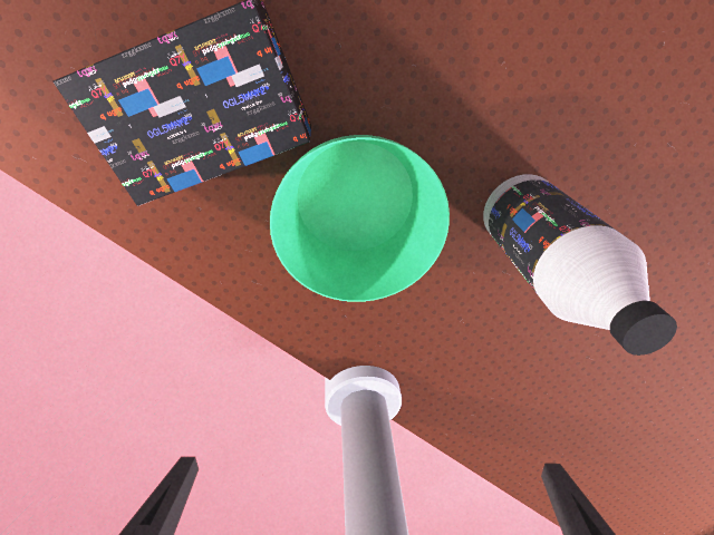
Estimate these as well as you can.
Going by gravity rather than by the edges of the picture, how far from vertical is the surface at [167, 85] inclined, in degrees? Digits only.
90

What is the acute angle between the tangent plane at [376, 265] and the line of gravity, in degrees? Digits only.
19

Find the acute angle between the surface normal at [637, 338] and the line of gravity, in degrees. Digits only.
0

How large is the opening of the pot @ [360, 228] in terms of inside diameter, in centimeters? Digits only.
13.5

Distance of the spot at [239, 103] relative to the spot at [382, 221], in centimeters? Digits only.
16.2

